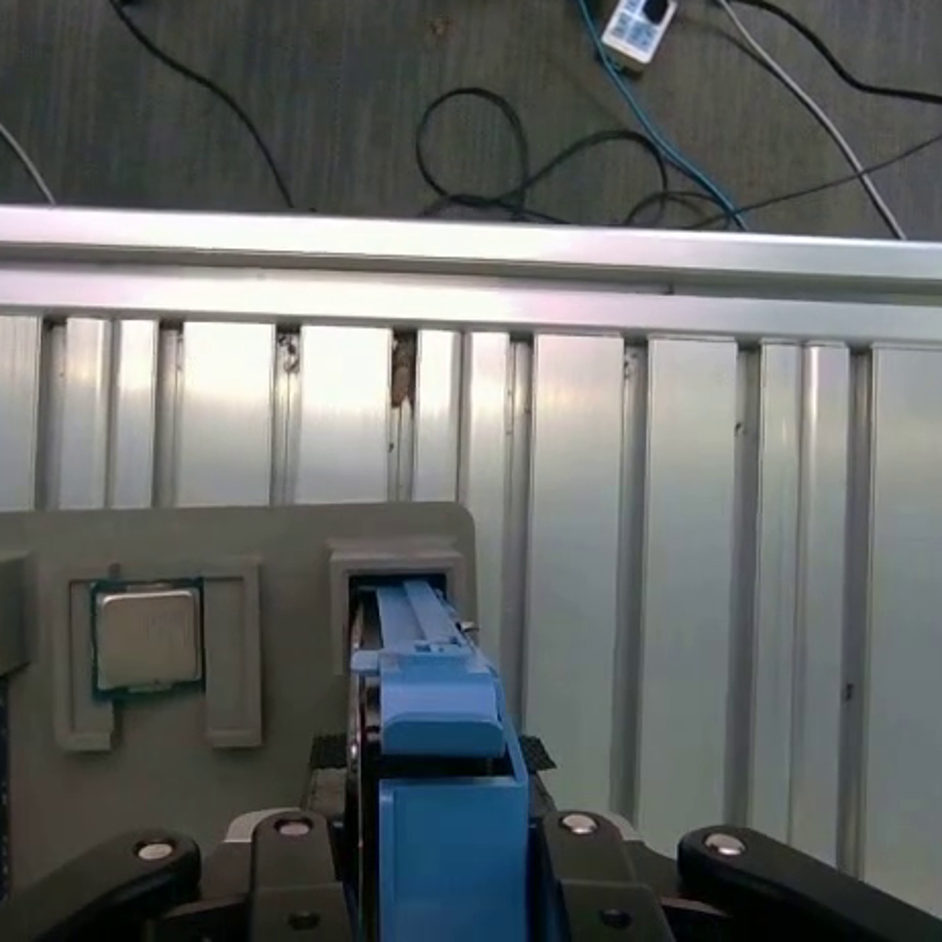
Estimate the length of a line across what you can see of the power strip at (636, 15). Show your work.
Physical size ≈ 7.7 cm
Endpoints: (616, 5), (666, 30)
Size in pixels = √((666 − 616)² + (30 − 5)²) = 56 px
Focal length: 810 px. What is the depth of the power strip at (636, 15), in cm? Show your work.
Distance = focal length × physical size ÷ size in pixels = 810 × 7.7 ÷ 56 = 111.4 cm
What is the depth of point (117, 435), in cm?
27.5
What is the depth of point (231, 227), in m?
0.276
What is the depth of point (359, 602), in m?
0.231
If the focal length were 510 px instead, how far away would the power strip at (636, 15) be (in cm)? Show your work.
Distance = focal length × physical size ÷ size in pixels = 510 × 7.7 ÷ 56 = 70.1 cm
